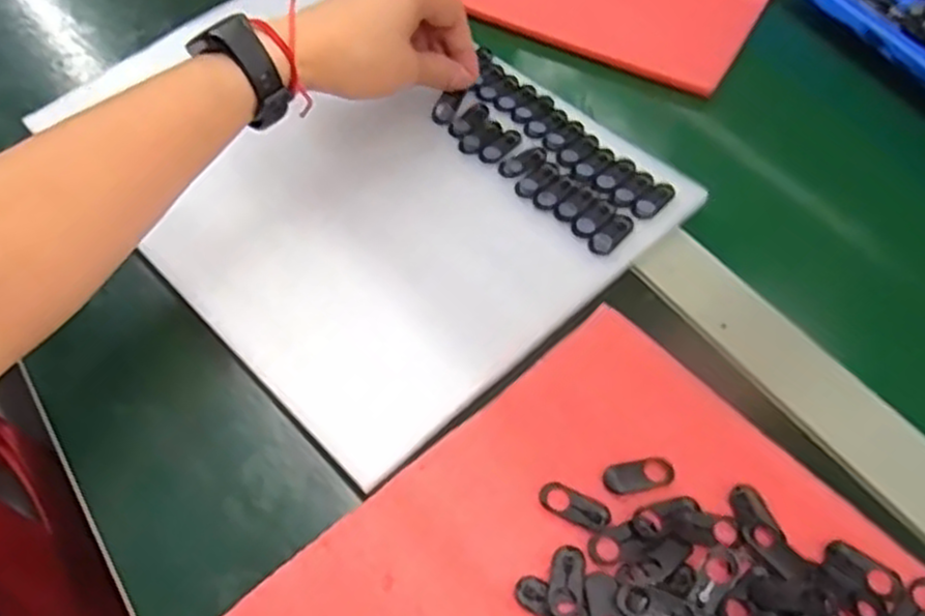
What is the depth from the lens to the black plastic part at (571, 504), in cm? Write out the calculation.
Opposite edges: (540, 490), (610, 524)
Actual size across the view ≈ 3.4 cm
Apparent size = √((610 - 540)² + (524 - 490)²) = 78 px
Focal length ≈ 790 px
Depth = focal length × actual size / apparent size = 790 × 3.4 / 78 = 34.4 cm
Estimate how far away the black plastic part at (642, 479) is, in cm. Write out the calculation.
Opposite edges: (602, 483), (674, 470)
Actual size across the view ≈ 3.3 cm
Apparent size = √((674 - 602)² + (483 - 470)²) = 73 px
Depth = focal length × actual size / apparent size = 790 × 3.3 / 73 = 35.7 cm
